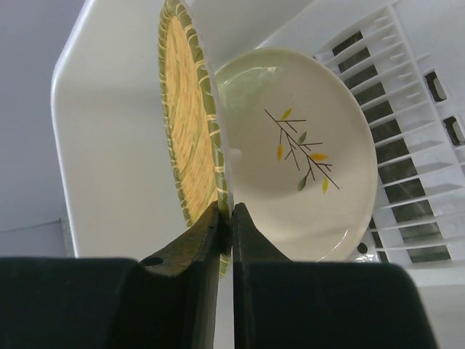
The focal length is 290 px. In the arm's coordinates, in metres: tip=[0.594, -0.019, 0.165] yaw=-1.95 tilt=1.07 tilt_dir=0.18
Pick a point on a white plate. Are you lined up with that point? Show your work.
White plate: pixel (306, 174)
Spot straight below the gripper: (325, 193)
Error right in the image ~ -0.016 m
Error up in the image ~ 0.015 m
Image right, in the arm's axes = (cos(yaw), sin(yaw)) = (cos(-1.95), sin(-1.95)) = (-0.370, -0.929)
Image up, in the arm's axes = (-sin(yaw), cos(yaw)) = (0.929, -0.370)
Move = error right * image right + error up * image up = -0.016 * (-0.370, -0.929) + 0.015 * (0.929, -0.370) = (0.020, 0.009) m
Target = tip + move = (0.594, -0.019) + (0.020, 0.009) = (0.614, -0.010) m
Distance to move = sqrt(0.020**2 + 0.009**2) = 0.022 m
Lined up (within 0.02 m)? 0.022 >= 0.02, so no
